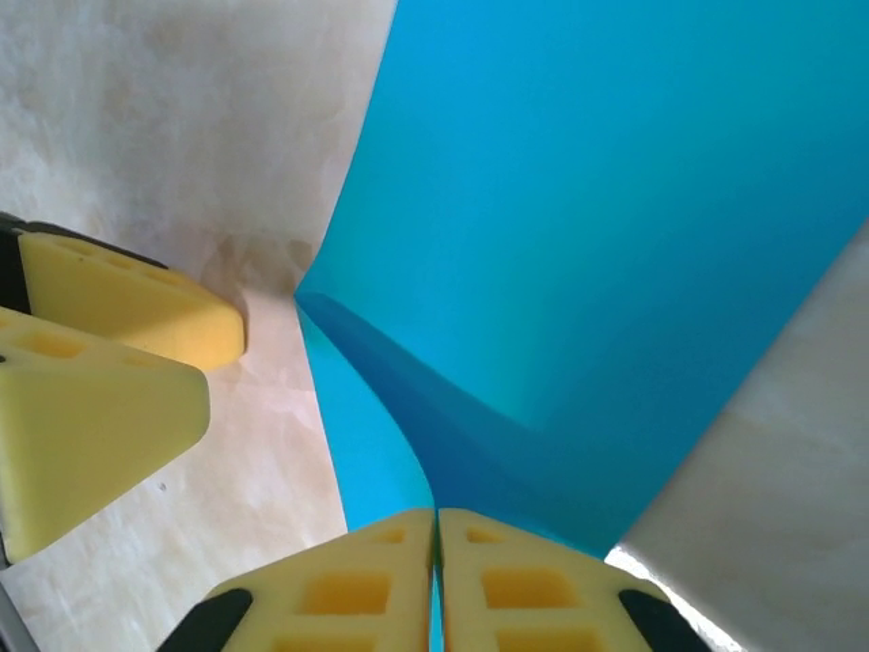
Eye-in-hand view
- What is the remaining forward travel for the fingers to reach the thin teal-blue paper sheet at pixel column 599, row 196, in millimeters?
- 25 mm
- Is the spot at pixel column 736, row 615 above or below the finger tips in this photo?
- below
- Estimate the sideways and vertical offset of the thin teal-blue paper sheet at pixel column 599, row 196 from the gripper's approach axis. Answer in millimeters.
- 28 mm to the right, then 53 mm up
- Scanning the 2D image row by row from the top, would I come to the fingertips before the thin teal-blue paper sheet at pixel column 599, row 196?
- no
